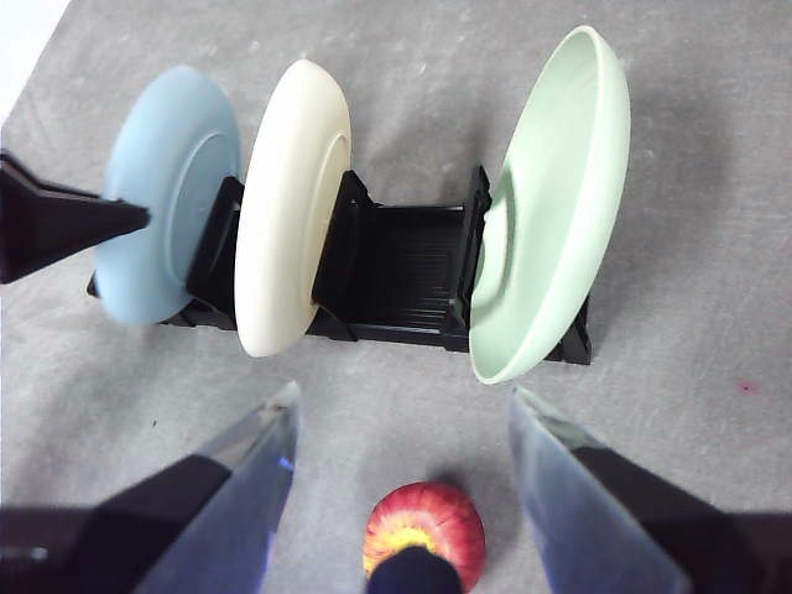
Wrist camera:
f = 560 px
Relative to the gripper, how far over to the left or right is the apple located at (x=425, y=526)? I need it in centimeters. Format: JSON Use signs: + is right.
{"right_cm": 1.1}

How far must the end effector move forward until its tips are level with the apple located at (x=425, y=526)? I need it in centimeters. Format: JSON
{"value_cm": 13.0}

